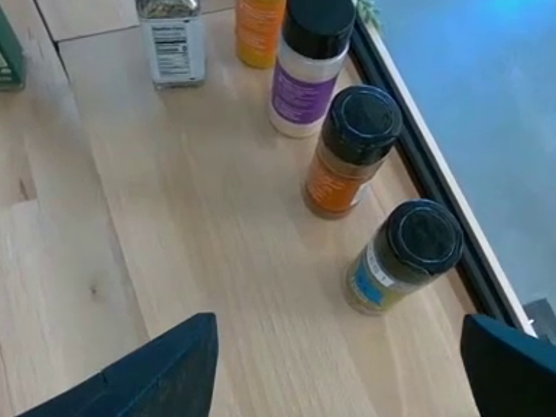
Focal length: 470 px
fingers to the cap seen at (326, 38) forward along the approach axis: 21.9cm
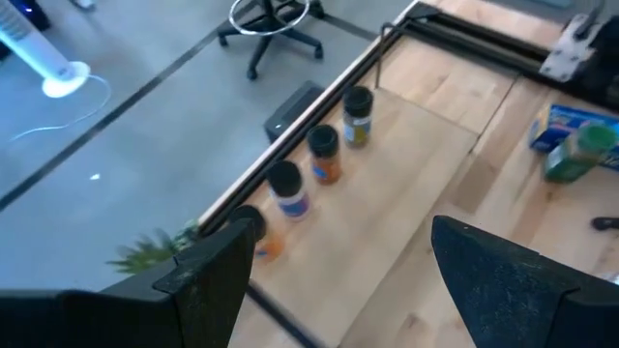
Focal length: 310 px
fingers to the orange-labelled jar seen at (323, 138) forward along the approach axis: 31.1cm
